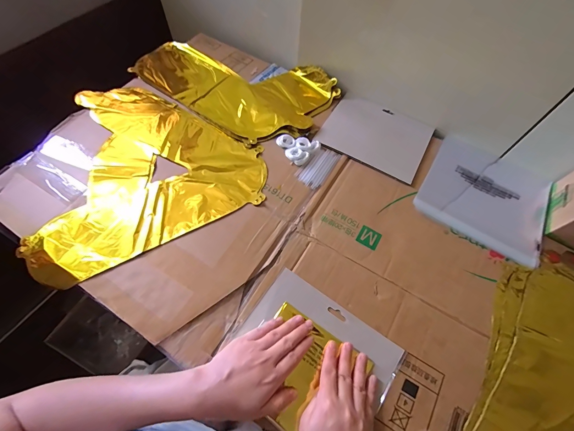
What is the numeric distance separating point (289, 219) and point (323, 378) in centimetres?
22.9

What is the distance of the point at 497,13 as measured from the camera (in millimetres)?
550

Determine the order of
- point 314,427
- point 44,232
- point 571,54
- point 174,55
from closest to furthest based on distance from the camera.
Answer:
point 314,427 → point 44,232 → point 571,54 → point 174,55

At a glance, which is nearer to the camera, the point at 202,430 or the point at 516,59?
the point at 202,430

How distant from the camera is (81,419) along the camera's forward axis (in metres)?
0.288

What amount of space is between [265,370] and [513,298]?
37.2 centimetres

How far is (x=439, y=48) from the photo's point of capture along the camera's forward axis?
615 millimetres

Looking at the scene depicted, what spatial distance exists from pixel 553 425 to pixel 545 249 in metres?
0.253

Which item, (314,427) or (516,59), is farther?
(516,59)

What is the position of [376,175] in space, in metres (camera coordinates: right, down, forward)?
(0.164, -0.072, 0.520)

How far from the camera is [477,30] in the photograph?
57.5cm

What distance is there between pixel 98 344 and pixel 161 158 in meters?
0.693

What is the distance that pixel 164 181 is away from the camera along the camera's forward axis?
0.480 meters

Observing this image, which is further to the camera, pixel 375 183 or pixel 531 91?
pixel 531 91

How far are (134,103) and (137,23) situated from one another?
0.495m

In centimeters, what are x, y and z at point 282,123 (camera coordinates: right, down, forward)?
(-0.8, -17.9, 55.3)

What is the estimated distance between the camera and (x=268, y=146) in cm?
53.6

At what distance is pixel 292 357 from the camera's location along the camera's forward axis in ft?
1.163

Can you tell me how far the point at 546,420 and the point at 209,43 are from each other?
0.910 meters

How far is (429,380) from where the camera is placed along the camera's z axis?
1.201 ft

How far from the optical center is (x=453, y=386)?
36.4 centimetres

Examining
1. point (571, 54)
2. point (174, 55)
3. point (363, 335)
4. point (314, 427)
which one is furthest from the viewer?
point (174, 55)

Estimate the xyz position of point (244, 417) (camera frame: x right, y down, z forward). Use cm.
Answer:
(-4.8, 22.6, 32.0)
